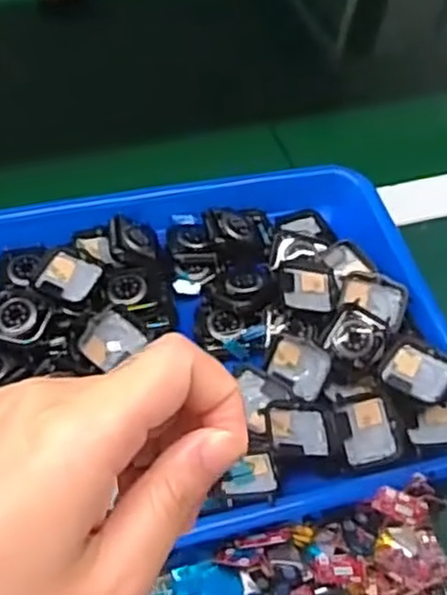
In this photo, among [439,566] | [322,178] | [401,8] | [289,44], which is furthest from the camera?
[289,44]

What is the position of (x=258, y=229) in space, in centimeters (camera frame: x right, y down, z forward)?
(2.4, -4.7, 52.1)

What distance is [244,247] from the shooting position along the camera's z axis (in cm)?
50.2

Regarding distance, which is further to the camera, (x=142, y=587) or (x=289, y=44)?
(x=289, y=44)

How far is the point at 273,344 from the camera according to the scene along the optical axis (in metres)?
0.459

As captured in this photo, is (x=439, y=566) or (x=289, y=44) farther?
(x=289, y=44)

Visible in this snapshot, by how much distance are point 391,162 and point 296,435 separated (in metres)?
0.918

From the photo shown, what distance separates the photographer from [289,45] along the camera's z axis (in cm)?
197.8

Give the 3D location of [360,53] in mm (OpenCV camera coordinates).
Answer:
(342, -607, 1908)

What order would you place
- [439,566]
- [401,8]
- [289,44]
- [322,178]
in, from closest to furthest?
[439,566], [322,178], [401,8], [289,44]

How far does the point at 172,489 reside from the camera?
0.202m

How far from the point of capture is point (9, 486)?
0.182 m

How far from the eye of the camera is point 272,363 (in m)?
0.461

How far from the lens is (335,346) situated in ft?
1.484

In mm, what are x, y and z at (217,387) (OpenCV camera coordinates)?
(-2, 26, 213)

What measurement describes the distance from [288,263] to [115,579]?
0.329 metres

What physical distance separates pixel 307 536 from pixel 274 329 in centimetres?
13.0

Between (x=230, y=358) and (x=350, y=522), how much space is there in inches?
4.80

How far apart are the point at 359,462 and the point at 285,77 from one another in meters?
1.739

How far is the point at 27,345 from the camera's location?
438 millimetres

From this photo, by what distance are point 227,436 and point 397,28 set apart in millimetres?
1777

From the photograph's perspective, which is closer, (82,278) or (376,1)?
(82,278)

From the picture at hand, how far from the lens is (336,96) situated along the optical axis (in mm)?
2020
